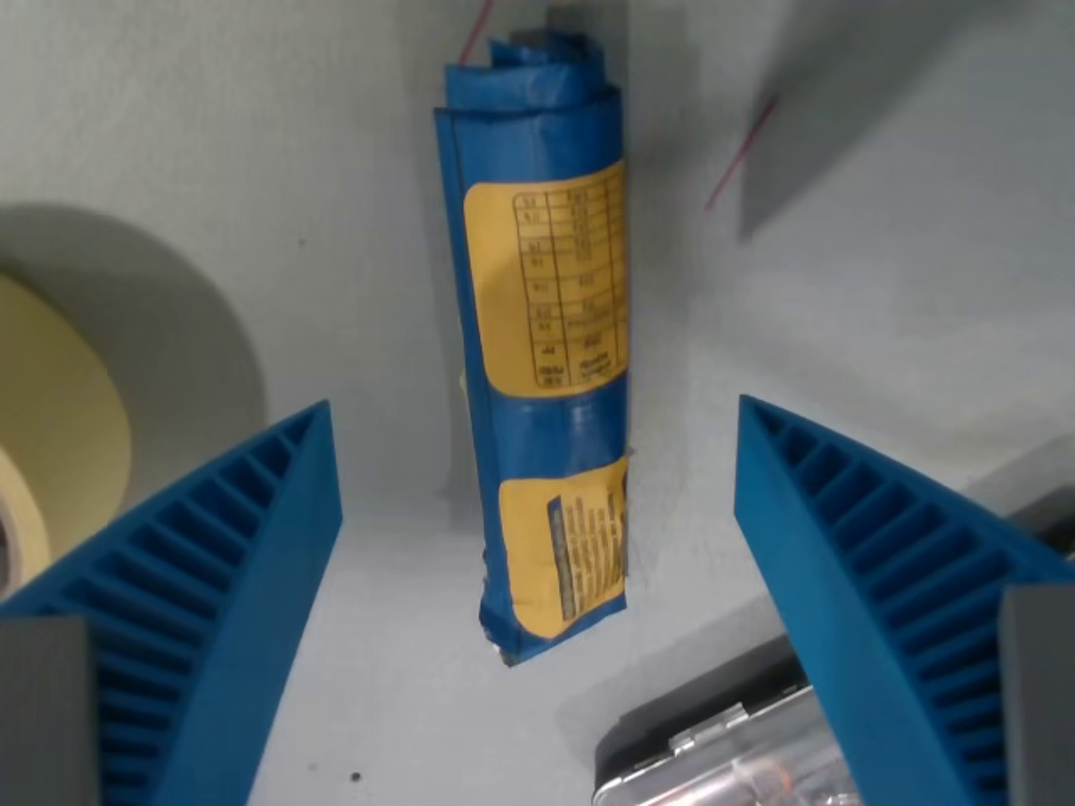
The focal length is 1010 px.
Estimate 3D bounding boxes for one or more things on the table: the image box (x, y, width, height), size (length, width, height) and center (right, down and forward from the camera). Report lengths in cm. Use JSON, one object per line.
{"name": "blue rolled wrapper", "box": [435, 32, 193, 631], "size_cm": [14.9, 3.8, 3.0], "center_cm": [0.1, -0.7, 24.2]}

